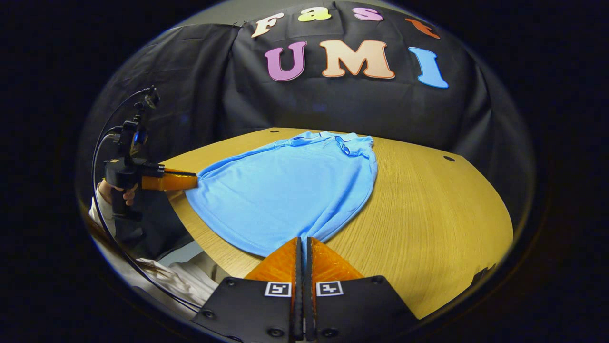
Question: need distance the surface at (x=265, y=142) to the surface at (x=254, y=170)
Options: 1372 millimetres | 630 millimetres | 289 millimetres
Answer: 289 millimetres

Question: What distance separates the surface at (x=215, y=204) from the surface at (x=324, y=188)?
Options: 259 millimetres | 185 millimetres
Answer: 185 millimetres

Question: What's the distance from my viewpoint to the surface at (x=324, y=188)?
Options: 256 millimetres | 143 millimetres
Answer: 256 millimetres

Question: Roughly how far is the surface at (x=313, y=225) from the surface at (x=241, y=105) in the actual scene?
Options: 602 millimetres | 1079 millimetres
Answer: 1079 millimetres

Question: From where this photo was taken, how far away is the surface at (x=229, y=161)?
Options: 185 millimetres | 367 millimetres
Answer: 367 millimetres

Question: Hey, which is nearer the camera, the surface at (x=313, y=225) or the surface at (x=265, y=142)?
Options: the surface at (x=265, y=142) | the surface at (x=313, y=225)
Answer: the surface at (x=313, y=225)

